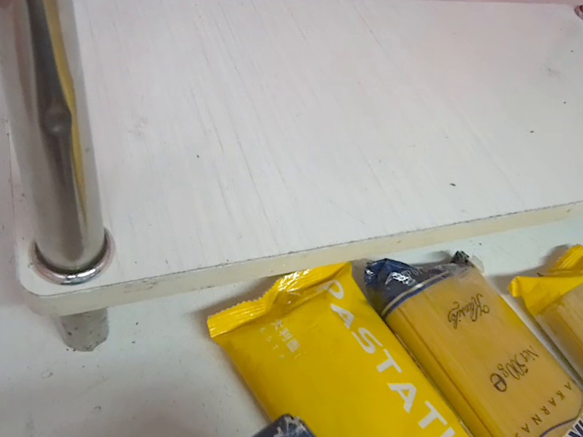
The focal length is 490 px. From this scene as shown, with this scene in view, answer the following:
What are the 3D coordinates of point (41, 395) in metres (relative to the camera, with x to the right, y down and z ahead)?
(-0.116, 0.077, 0.215)

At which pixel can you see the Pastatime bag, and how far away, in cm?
[357, 406], 22.2 cm

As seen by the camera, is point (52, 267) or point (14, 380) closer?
point (52, 267)

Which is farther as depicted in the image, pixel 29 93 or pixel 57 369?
pixel 57 369

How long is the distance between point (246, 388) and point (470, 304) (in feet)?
0.449

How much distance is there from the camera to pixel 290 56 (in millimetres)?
310

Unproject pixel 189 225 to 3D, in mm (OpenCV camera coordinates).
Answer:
(-46, 3, 214)

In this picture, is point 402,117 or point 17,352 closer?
point 17,352

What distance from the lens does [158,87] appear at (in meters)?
0.263

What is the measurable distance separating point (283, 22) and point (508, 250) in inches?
8.50

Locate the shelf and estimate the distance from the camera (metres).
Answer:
[318, 119], 0.280 metres

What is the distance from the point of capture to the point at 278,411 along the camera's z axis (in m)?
0.226

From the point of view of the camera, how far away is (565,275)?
1.024 feet

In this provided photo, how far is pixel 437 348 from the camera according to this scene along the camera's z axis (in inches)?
10.18

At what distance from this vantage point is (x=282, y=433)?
0.161m

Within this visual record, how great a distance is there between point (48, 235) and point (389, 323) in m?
0.179

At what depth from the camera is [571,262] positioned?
0.344 m

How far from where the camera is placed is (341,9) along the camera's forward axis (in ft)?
1.183

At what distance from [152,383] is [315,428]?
0.081m
